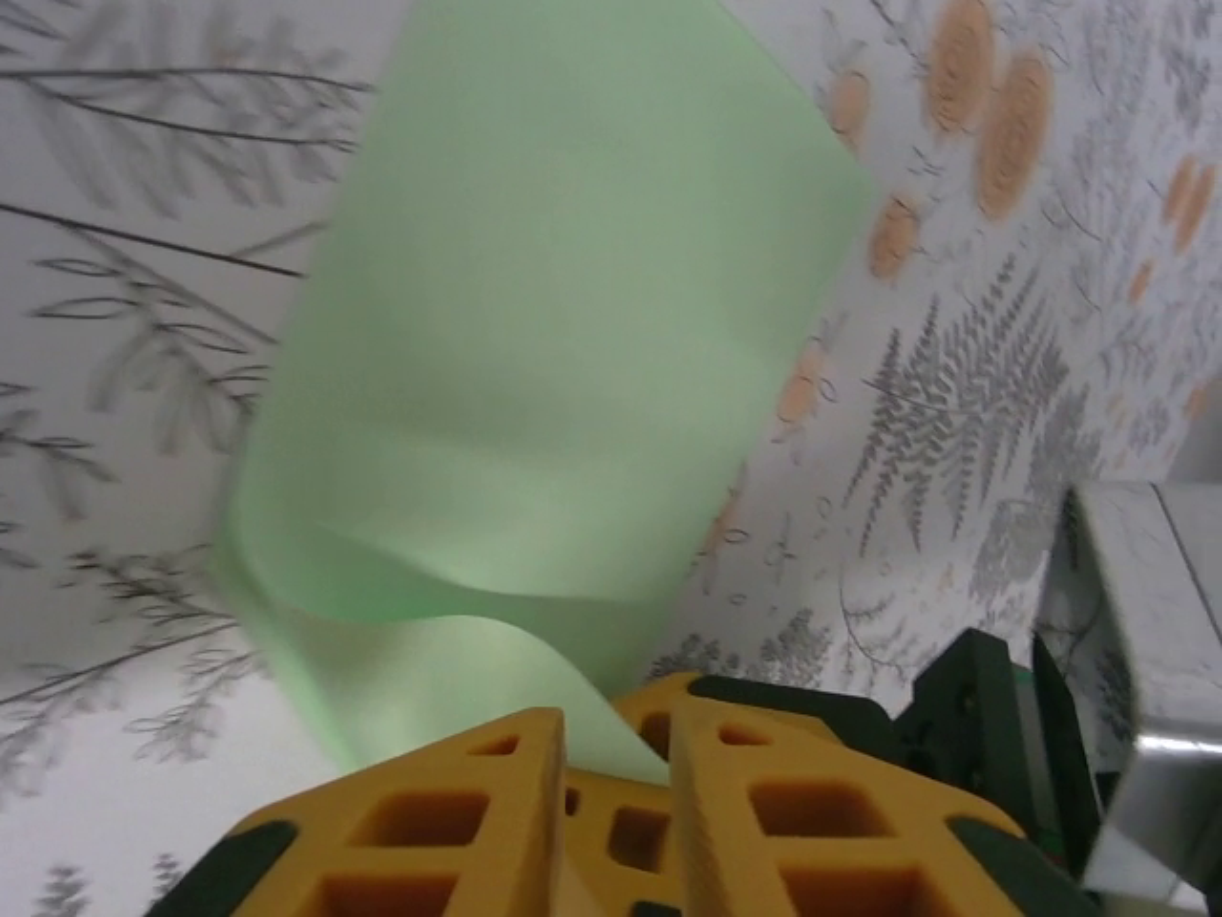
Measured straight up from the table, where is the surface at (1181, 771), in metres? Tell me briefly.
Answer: Measured up from the table, the surface at (1181, 771) is at 0.089 meters.
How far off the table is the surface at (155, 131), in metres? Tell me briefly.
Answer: Measured up from the table, the surface at (155, 131) is at 0.000 meters.
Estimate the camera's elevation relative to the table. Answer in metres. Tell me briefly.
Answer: The lens's height over the table is 0.090 meters.
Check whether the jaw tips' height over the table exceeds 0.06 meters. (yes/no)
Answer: No
